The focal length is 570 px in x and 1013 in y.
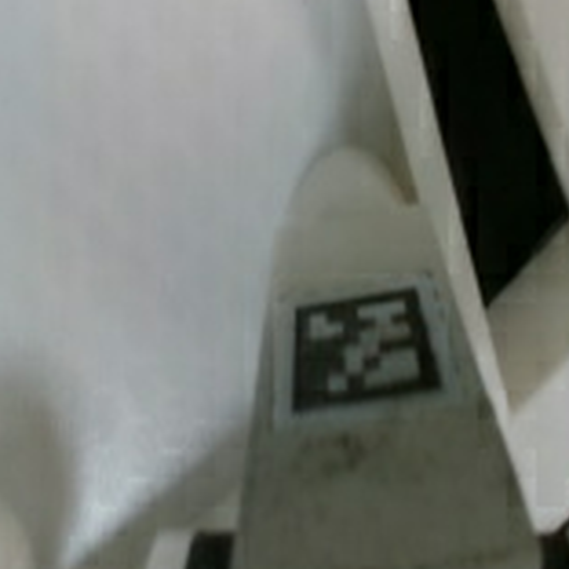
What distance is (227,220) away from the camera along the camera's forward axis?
0.134 metres

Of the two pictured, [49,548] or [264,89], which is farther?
[49,548]

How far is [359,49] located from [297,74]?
1.4cm

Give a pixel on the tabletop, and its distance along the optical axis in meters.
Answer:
(107, 195), 0.142 meters

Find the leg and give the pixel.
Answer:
(362, 359)

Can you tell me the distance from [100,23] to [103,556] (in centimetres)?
7.6

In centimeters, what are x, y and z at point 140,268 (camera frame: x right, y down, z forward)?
(-3.4, -0.2, 14.2)

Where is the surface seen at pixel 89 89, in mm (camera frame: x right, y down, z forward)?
(-45, -25, 138)

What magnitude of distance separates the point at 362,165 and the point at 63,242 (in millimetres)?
75

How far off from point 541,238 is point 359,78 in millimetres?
53

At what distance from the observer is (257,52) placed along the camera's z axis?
12.9 cm

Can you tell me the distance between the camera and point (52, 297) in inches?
5.89

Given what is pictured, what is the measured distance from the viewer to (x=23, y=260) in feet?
0.487

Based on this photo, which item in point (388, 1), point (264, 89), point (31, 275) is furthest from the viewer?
point (31, 275)

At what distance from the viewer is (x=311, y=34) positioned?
12.5cm

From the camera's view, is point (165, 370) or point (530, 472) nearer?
point (530, 472)

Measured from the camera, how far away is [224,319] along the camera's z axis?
0.138m

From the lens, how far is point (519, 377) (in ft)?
0.400

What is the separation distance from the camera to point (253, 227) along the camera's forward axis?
133 millimetres
